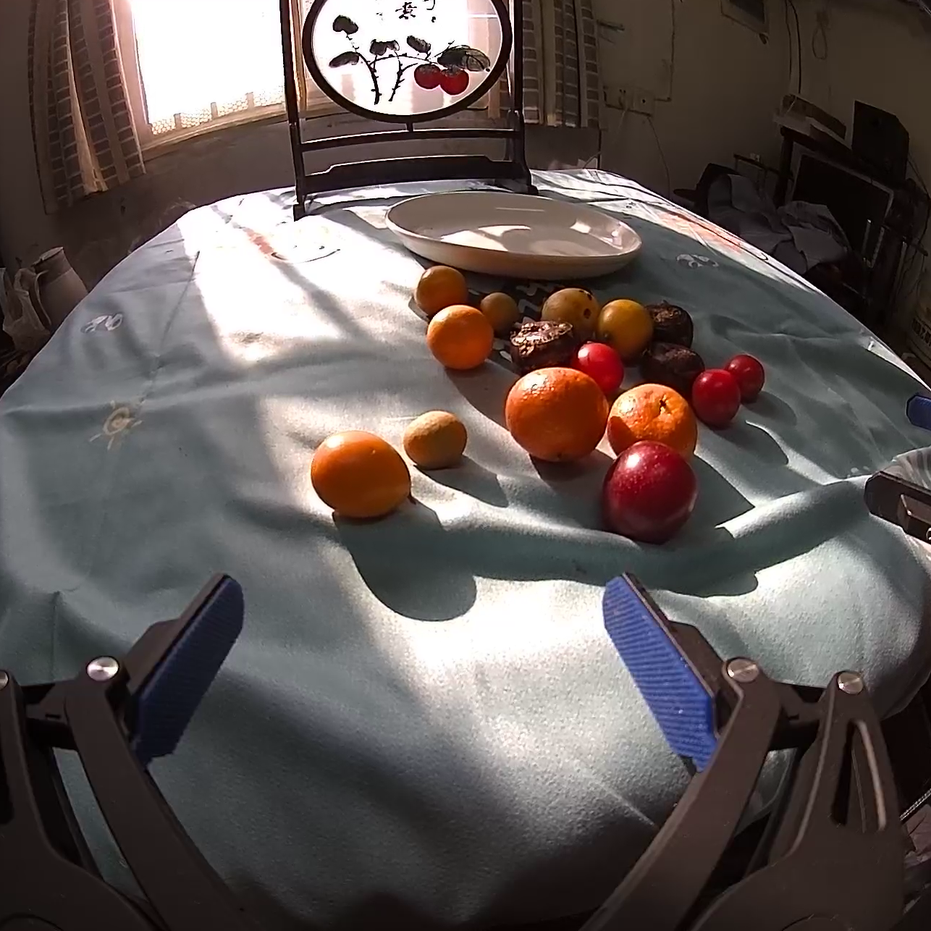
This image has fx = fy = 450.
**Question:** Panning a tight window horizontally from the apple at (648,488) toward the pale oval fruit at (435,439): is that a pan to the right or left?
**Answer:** Left

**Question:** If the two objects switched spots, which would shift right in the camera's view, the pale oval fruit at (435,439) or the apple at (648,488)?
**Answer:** The pale oval fruit

